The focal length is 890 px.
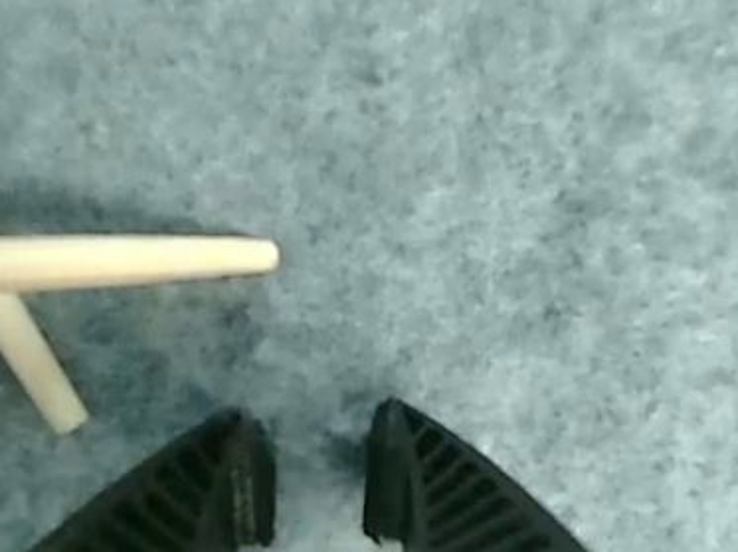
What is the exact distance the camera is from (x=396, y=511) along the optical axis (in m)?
0.11

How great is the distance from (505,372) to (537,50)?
0.04 metres

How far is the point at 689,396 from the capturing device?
12.1cm

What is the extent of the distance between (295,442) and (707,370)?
2.19 inches

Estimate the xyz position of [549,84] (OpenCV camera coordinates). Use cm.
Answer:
(2.3, -2.5, 11.5)

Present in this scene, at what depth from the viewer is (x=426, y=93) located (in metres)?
0.11

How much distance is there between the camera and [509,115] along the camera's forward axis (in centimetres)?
11.5

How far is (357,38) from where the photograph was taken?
112 millimetres

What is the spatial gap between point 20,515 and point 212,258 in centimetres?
4.2

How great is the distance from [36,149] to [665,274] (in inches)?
3.23

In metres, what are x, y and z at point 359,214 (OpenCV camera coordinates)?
(-0.001, -0.008, 0.115)

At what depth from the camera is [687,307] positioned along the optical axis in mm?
120

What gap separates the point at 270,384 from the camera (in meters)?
0.12

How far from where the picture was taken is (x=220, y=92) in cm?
11.1

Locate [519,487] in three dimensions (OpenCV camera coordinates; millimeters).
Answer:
(17, 24, 103)

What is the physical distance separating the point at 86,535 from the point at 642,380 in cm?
7.3

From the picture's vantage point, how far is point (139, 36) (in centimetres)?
10.9

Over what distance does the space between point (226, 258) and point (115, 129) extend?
2.2cm
